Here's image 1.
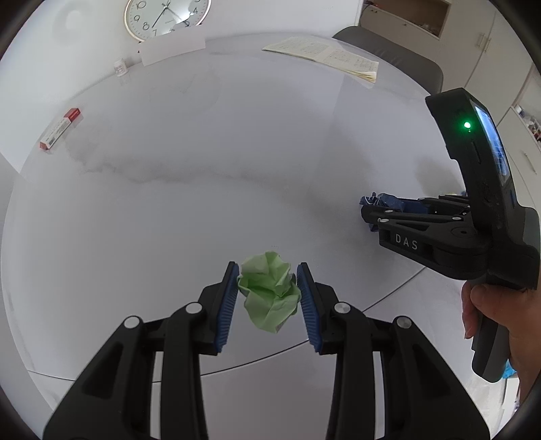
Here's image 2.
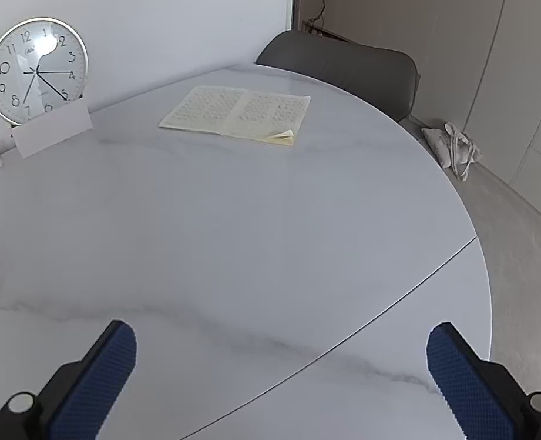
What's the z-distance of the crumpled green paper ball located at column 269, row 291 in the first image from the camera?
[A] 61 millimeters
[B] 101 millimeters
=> [B]
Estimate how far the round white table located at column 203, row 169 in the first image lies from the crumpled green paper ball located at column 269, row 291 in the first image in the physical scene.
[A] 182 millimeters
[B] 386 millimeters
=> [A]
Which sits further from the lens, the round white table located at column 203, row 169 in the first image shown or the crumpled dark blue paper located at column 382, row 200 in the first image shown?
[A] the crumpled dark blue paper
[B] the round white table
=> [B]
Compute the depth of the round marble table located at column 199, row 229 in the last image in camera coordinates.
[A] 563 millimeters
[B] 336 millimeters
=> [A]
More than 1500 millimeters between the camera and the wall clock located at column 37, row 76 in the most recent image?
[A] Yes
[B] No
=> [B]
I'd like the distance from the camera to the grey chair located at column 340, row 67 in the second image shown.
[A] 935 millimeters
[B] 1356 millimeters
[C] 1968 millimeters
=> [A]
